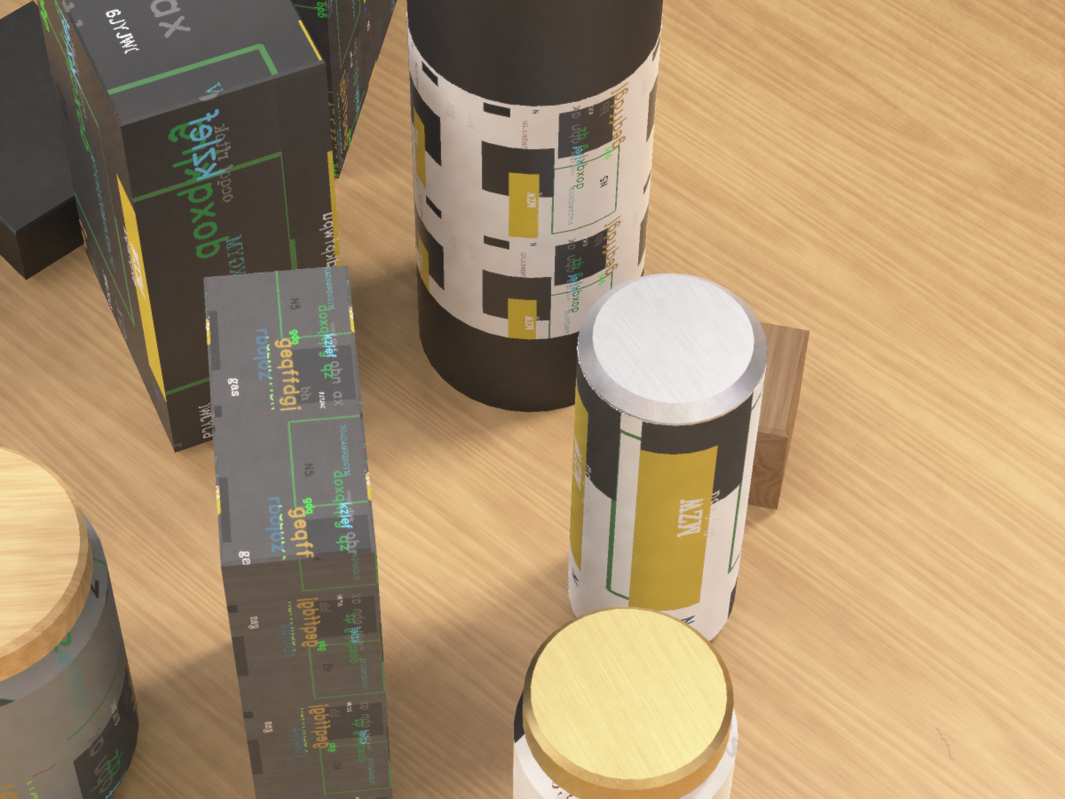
**The can at (664, 448) is how far from the camera? Give it in cm.**
74.1 centimeters.

**Give me the depth of the box at (191, 167). Give it in cm.**
77.9 centimeters.

**In this image, which is closer: point (457, 188) or point (226, 417)?**
Point (226, 417).

**What's the depth of point (1059, 447) in this frame? Give it in cm.**
88.8 centimeters.

**From the camera, how far is point (562, 185)? Give it in cm.**
80.3 centimeters.

**What's the camera depth reading for point (691, 466)? Give it in cm.**
74.9 centimeters.

